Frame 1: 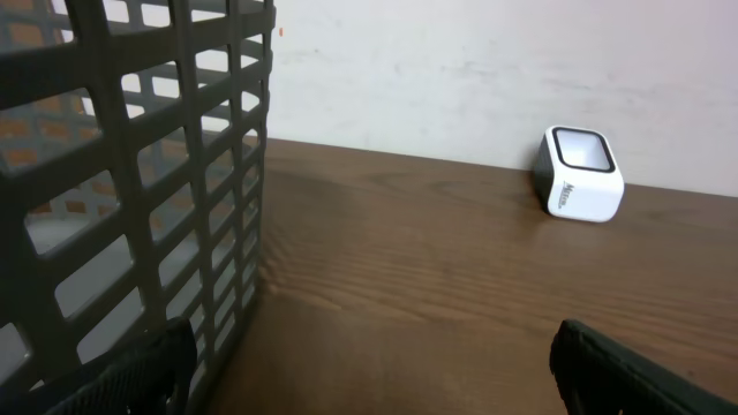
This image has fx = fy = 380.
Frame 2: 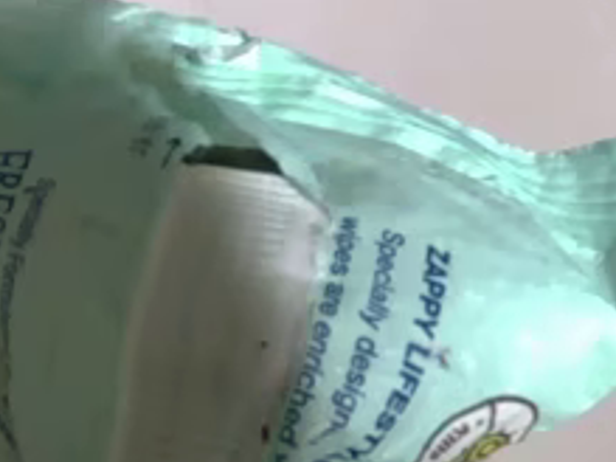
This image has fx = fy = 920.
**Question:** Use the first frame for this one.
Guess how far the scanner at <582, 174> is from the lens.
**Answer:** 460 mm

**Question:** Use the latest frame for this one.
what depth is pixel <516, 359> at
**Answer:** 82 mm

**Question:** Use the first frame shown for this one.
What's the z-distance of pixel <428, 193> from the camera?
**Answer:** 511 mm

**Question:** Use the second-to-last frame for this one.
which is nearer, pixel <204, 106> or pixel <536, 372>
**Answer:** pixel <204, 106>

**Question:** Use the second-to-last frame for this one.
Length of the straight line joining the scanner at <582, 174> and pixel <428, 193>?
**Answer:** 192 mm

